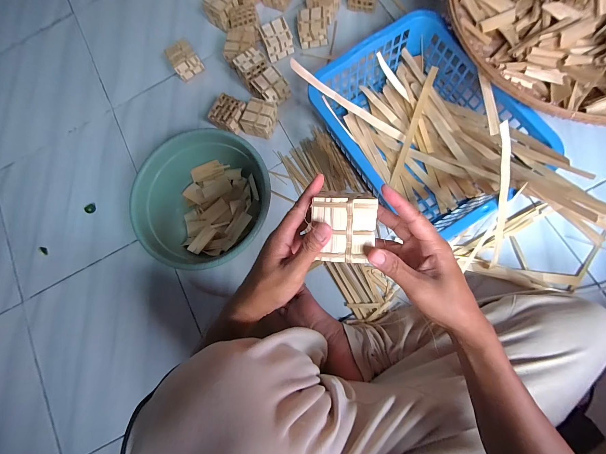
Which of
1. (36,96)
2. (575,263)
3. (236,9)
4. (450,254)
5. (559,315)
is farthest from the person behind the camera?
(36,96)

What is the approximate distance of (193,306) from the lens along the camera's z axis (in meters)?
0.623

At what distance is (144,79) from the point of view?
0.736 metres

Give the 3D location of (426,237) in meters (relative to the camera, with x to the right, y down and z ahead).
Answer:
(0.131, 0.011, 0.281)

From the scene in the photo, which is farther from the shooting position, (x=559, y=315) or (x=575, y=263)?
(x=575, y=263)

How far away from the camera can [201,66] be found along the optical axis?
708 millimetres

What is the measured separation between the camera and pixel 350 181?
631 millimetres

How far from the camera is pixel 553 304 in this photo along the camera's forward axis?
0.435 m

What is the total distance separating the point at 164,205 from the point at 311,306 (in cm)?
41.6

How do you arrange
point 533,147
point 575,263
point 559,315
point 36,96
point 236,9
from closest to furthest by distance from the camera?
point 559,315, point 533,147, point 575,263, point 236,9, point 36,96

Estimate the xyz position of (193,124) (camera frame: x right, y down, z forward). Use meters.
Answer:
(-0.295, -0.277, 0.714)

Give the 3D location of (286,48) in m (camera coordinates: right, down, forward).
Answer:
(-0.043, -0.457, 0.677)

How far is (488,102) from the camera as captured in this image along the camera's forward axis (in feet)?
1.600

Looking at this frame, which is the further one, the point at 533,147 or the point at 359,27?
the point at 359,27

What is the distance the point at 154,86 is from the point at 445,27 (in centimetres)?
72.4

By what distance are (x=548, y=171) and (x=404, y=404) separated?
0.447 meters

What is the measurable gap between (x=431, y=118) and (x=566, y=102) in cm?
22.1

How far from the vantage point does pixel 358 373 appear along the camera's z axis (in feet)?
1.613

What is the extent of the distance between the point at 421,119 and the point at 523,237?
1.110 feet

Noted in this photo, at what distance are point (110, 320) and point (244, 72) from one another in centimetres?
69.1

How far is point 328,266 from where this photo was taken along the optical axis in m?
0.600

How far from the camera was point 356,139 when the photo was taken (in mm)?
624

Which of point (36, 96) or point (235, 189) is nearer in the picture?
point (235, 189)
